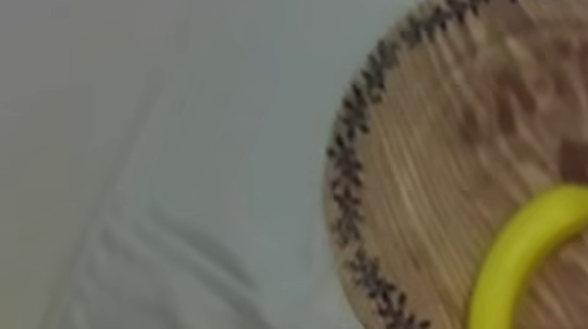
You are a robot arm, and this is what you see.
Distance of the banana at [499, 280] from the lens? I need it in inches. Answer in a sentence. Seen from the camera, the banana at [499, 280] lies at a depth of 15.0 in.
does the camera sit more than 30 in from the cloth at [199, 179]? No.
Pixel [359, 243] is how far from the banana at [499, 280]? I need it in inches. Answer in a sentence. Pixel [359, 243] lies at a distance from the banana at [499, 280] of about 4.5 in.
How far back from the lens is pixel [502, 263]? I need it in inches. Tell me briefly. Measured from the camera, pixel [502, 263] is 15.0 in away.
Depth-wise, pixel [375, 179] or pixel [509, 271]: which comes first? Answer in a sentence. Of pixel [375, 179] and pixel [509, 271], the one in front from the camera's view is pixel [509, 271].
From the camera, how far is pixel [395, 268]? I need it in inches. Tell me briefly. The range from the camera to pixel [395, 268] is 17.6 in.
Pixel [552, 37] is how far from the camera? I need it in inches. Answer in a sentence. The distance between the camera and pixel [552, 37] comes out to 17.5 in.
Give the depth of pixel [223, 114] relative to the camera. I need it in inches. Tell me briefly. In camera coordinates, pixel [223, 114] has a depth of 22.1 in.
